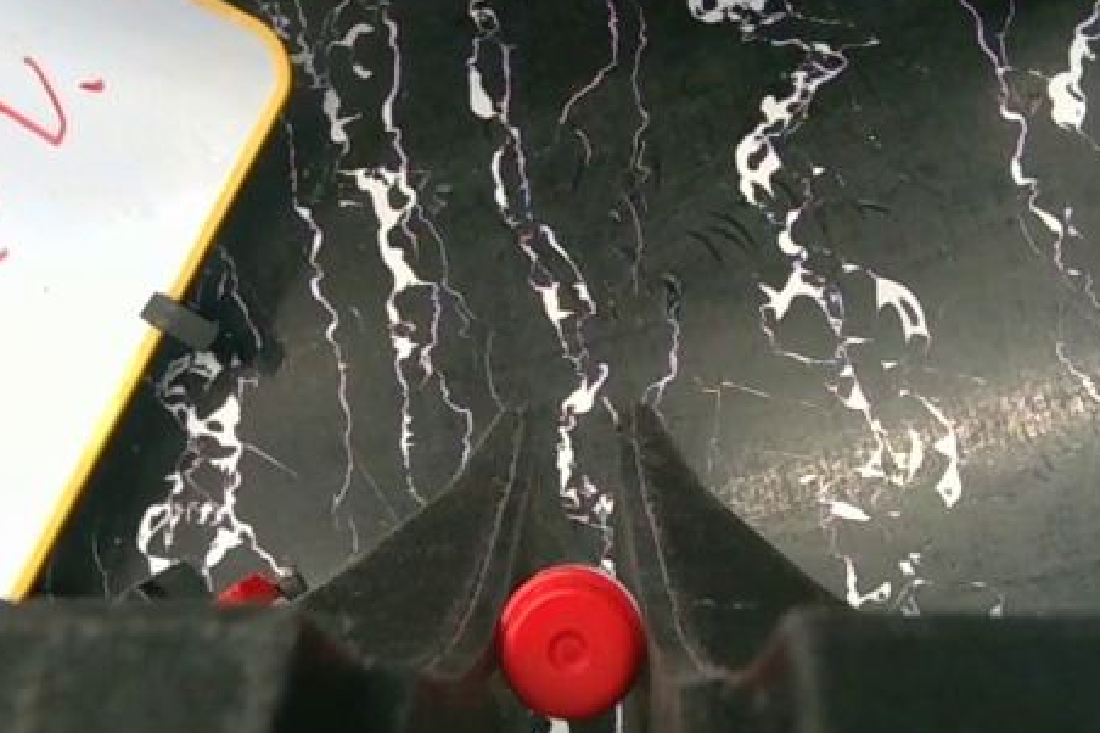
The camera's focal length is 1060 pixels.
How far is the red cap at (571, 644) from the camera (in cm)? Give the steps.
Real size ≈ 1.3 cm
Endpoints: (571, 566), (571, 719)
Apparent size = 719 − 566 = 153 px
Distance from the camera = focal length × real size / apparent size = 1060 × 1.3 / 153 = 9.0 cm
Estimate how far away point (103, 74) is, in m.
0.430
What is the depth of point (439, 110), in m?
0.447
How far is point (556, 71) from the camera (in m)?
0.431
